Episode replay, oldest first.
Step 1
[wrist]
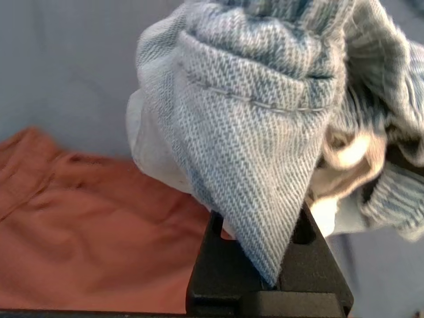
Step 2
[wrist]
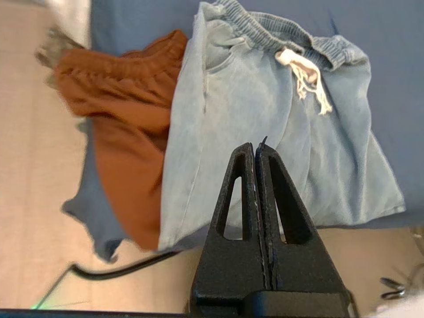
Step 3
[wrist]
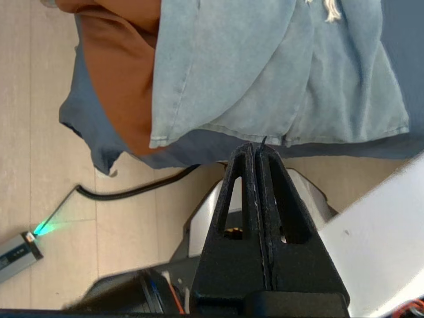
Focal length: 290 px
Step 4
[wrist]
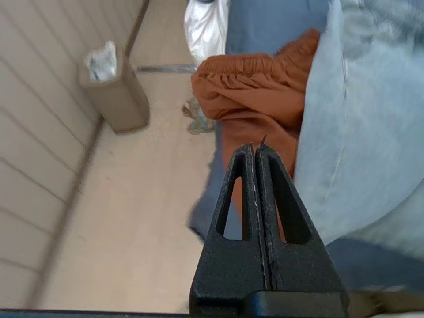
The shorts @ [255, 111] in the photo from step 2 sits 53.1 centimeters from the camera.
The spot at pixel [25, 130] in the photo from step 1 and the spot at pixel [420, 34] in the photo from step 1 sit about 105.2 centimeters from each other.
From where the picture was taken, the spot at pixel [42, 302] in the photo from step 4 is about 110.0 centimeters away.
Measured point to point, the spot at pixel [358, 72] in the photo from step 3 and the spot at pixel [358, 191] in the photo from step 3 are 70.7 centimeters apart.
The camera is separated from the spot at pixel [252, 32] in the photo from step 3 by 48.2 centimeters.
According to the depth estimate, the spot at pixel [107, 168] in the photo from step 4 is 134.8 centimeters from the camera.
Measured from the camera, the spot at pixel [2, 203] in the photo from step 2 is 107.1 centimeters away.
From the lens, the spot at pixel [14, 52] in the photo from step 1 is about 35.8 centimeters away.
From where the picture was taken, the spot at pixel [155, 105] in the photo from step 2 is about 50.2 centimeters away.
